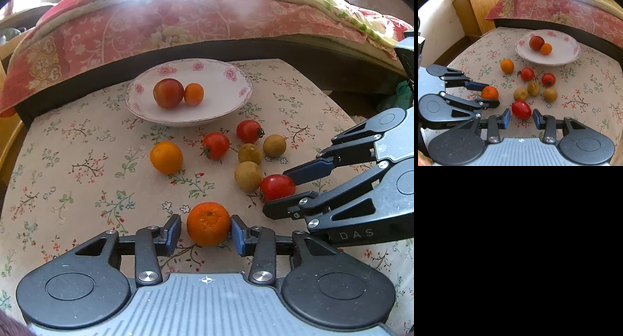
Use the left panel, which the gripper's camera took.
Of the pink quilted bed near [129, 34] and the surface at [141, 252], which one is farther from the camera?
pink quilted bed near [129, 34]
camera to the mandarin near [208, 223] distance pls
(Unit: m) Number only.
0.135
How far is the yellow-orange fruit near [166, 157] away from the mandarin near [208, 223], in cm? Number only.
8.1
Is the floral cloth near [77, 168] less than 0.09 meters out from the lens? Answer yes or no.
no
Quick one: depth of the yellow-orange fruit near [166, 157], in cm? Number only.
18.3
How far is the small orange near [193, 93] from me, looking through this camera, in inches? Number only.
9.4
